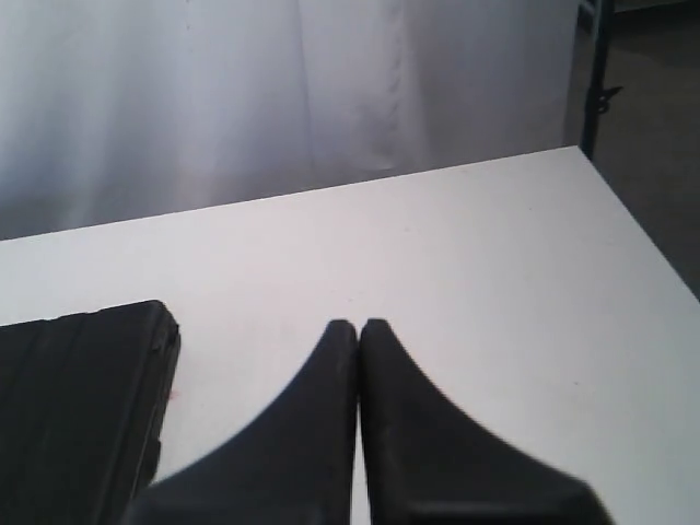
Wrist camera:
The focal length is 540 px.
Between the spot at pixel column 617, row 443 and the spot at pixel column 23, row 339, the greater distance from the camera belongs to the spot at pixel column 23, row 339.
In this image, the spot at pixel column 334, row 35 is behind the spot at pixel column 568, row 295 by roughly 210 millimeters.
From the viewpoint of this photo, the spot at pixel column 278, row 368 is 480 millimeters away.
